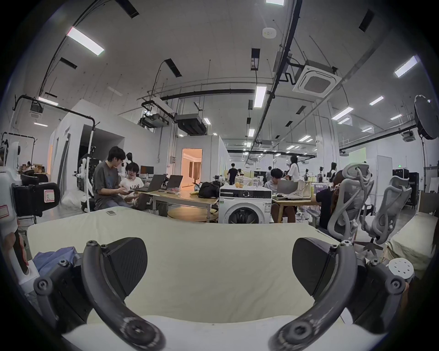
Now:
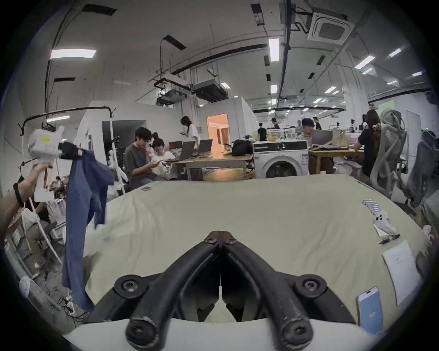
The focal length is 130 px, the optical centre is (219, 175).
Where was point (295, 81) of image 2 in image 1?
[273, 128]
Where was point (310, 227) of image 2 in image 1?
[260, 276]
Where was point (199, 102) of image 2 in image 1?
[179, 132]
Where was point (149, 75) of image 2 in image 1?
[141, 92]
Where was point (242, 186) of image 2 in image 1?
[203, 229]
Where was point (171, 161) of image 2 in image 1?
[139, 190]
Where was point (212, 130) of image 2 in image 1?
[186, 161]
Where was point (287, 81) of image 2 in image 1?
[265, 127]
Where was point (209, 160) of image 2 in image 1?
[175, 198]
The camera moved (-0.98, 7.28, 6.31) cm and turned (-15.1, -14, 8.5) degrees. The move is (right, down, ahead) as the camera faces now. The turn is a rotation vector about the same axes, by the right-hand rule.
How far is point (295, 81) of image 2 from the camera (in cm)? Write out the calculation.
Same point in image 1: (273, 128)
Lens distortion: too large to triangulate
Estimated depth ≈ 572.0 cm
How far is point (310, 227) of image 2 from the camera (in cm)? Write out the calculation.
Same point in image 1: (260, 276)
Lens distortion: too large to triangulate
Estimated depth ≈ 37.3 cm
